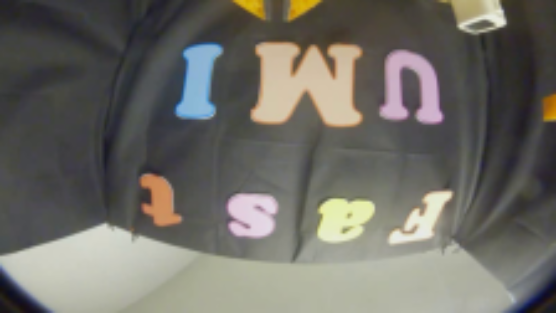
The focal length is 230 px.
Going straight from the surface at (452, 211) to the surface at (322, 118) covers 92.3 centimetres.
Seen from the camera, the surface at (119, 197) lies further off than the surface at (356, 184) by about 18.3 centimetres.
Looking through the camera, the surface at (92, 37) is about 63.2 centimetres away.
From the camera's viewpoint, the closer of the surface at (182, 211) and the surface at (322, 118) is the surface at (322, 118).
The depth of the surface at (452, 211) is 88.5 centimetres.
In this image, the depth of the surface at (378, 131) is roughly 77.9 centimetres.
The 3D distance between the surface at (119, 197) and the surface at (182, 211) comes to 44.3 centimetres.
